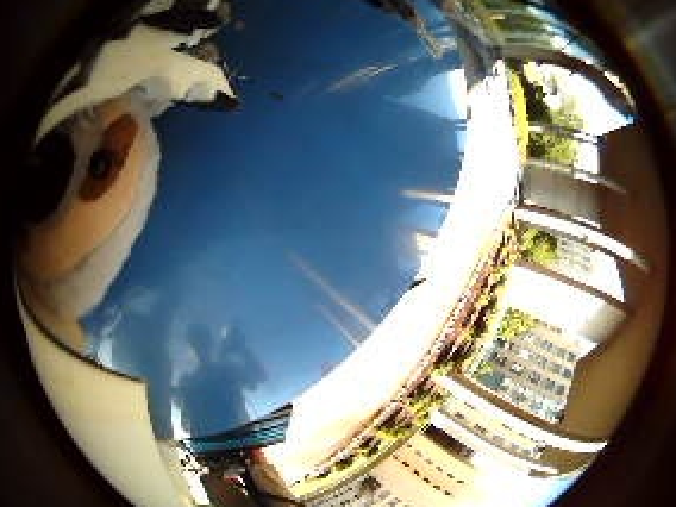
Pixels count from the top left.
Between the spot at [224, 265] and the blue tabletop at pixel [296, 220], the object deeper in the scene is the blue tabletop at pixel [296, 220].
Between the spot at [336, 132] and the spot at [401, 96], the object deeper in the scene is the spot at [401, 96].
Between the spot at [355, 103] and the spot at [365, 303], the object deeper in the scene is the spot at [365, 303].
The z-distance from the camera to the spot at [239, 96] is 7.4 centimetres.
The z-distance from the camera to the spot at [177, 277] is 8.8 centimetres.
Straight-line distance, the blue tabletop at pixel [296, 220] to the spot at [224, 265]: 5.8 centimetres.
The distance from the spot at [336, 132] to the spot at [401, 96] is 10.3 centimetres.
